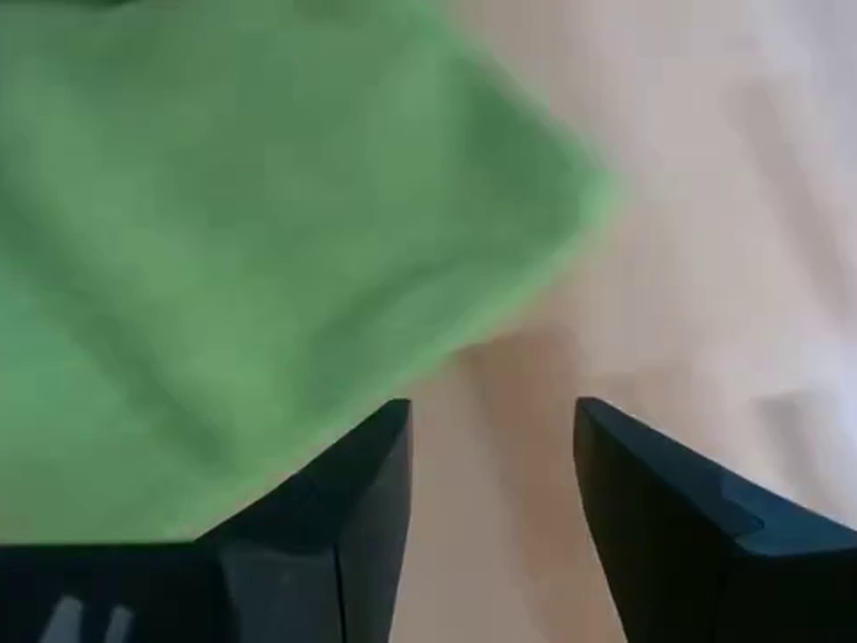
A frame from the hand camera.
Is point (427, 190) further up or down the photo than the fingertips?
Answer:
Point (427, 190) is further up in the photo.
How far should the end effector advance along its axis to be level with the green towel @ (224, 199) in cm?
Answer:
Measured along the approach axis, the fingertips are short of the green towel by 8.3 cm.
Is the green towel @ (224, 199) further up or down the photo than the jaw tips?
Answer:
In the photo, the green towel @ (224, 199) appears further up.
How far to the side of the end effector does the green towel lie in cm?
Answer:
The lateral move that lines the hand up with the green towel is 7.6 cm left.
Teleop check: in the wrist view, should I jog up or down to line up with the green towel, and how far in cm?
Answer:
To bring the jaws onto the green towel vertically in the wrist view, the gripper should travel 2.9 cm up.
